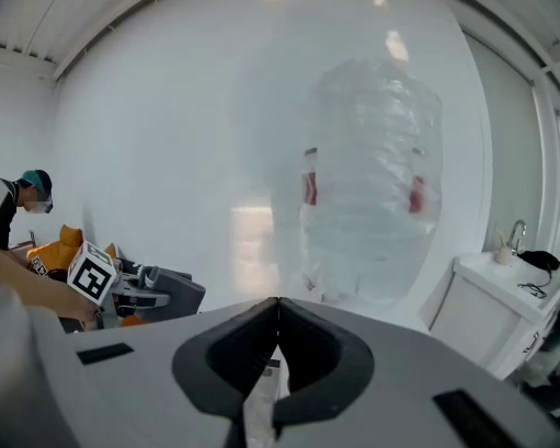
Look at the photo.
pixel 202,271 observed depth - 773 millimetres
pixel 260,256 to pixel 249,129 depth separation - 108 millimetres
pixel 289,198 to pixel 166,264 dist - 760 millimetres
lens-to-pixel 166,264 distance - 806 millimetres
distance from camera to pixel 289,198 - 640 millimetres
